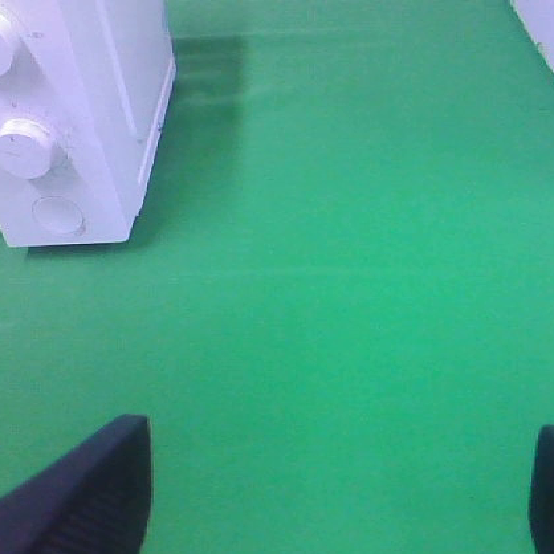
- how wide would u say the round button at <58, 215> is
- approx. 0.04 m
